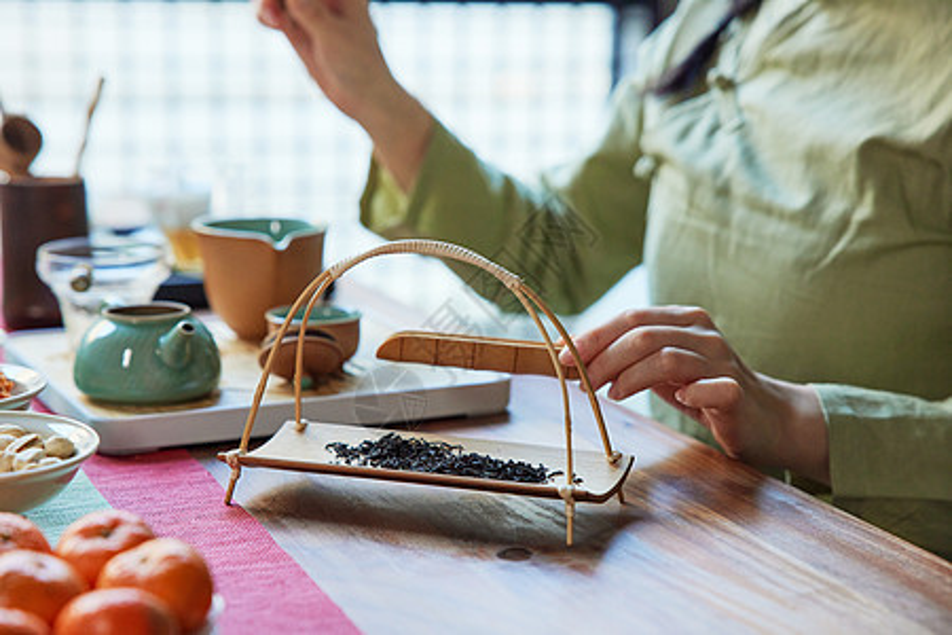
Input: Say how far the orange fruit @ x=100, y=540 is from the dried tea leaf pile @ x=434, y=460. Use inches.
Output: That's roughly 7.8 inches.
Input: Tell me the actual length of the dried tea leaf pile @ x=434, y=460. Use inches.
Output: Around 5.0 inches long.
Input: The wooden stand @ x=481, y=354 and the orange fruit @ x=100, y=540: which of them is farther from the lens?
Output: Farther: the wooden stand
